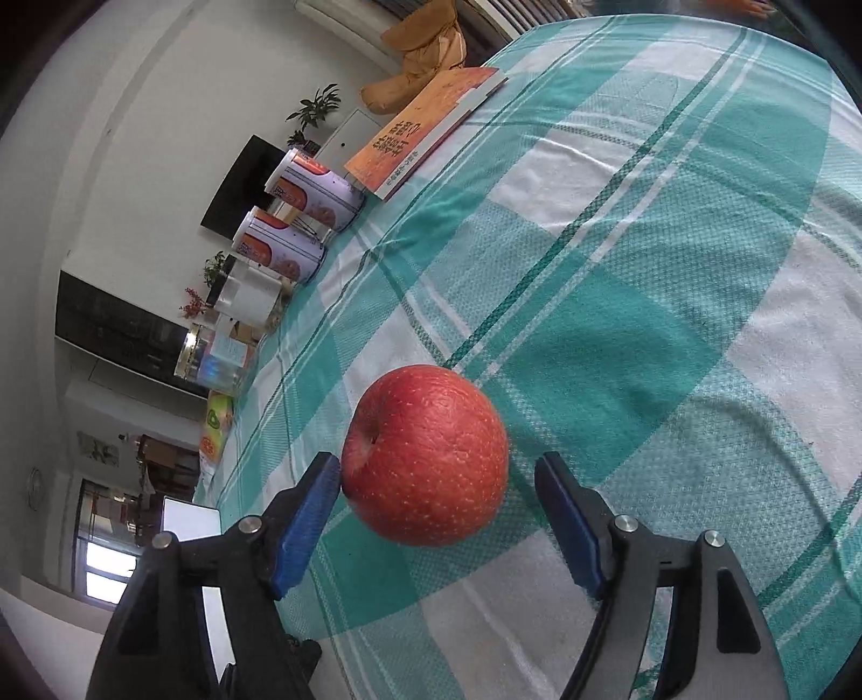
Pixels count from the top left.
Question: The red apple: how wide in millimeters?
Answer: Probably around 62 mm.

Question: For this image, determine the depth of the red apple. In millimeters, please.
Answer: About 98 mm.

